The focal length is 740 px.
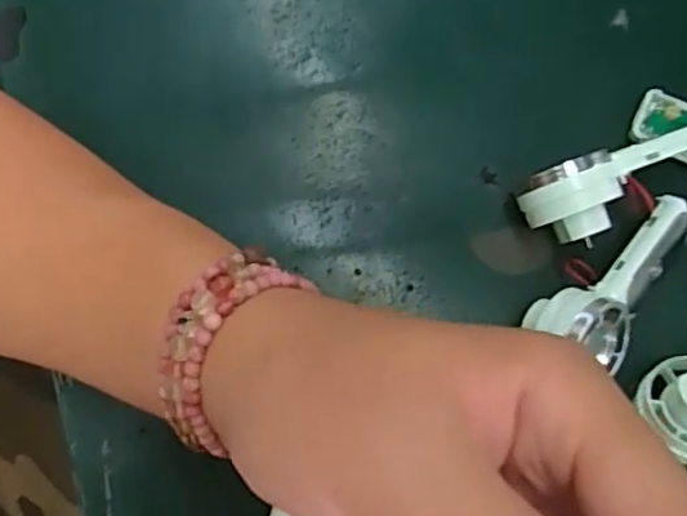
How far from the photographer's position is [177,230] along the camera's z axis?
231mm

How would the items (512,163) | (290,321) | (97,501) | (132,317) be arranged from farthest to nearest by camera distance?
(512,163) > (97,501) > (132,317) > (290,321)

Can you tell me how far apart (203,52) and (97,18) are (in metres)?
0.05

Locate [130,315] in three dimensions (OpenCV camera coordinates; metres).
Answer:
(-0.068, 0.018, 0.239)

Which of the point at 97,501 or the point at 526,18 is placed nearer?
the point at 97,501

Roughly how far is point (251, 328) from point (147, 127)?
17.6cm

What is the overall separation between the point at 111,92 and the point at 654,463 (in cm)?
27.8

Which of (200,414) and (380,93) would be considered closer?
(200,414)

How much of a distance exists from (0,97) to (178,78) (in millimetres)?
90

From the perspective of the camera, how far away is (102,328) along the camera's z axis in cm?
24.5

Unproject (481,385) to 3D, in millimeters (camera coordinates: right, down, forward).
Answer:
(31, 28, 165)

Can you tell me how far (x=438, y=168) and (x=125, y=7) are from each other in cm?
16.3

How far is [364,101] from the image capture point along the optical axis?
336 mm

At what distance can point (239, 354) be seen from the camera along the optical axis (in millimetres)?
187

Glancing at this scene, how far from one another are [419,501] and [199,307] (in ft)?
0.28

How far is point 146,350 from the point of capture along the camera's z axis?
24.0cm

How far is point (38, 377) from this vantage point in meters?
0.44

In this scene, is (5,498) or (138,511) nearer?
(138,511)

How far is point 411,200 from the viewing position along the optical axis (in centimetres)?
32.5

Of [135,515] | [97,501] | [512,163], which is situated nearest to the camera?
[97,501]

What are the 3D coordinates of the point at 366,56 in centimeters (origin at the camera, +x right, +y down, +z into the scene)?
(1.1, -9.2, 34.0)

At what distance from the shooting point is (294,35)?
34.1 cm

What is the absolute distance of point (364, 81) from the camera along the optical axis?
1.110 ft
